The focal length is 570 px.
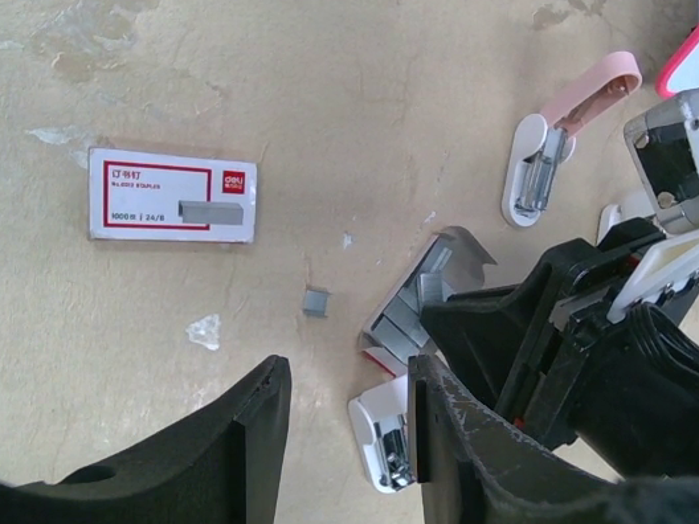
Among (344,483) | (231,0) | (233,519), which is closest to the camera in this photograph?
(233,519)

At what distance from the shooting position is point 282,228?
286 mm

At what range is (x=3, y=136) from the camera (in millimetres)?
232

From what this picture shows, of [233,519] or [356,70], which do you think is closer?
[233,519]

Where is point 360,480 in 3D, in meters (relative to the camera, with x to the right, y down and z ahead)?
(0.007, 0.124, 0.320)

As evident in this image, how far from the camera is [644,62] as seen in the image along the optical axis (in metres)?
0.39

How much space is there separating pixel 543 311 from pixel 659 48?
11.91 inches

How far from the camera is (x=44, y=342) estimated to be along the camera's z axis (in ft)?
0.80

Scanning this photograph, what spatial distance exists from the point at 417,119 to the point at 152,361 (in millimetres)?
185

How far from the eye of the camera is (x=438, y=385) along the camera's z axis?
115mm

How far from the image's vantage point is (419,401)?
0.415 ft

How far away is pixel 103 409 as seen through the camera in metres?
0.26

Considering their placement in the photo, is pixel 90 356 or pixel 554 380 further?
pixel 90 356

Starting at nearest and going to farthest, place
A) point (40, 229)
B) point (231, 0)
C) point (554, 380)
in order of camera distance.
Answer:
point (554, 380) < point (40, 229) < point (231, 0)

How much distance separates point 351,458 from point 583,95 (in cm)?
23.8

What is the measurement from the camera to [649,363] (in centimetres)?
19.3

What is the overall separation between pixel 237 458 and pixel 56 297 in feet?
0.62

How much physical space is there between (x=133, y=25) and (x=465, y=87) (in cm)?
17.7

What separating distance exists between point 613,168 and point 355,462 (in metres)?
0.27

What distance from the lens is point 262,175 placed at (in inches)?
11.01

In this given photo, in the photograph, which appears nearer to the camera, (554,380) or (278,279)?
(554,380)

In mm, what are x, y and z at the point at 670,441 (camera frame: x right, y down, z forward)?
(108, 60, 182)

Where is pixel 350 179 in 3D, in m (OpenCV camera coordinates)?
(0.001, -0.043, 0.300)
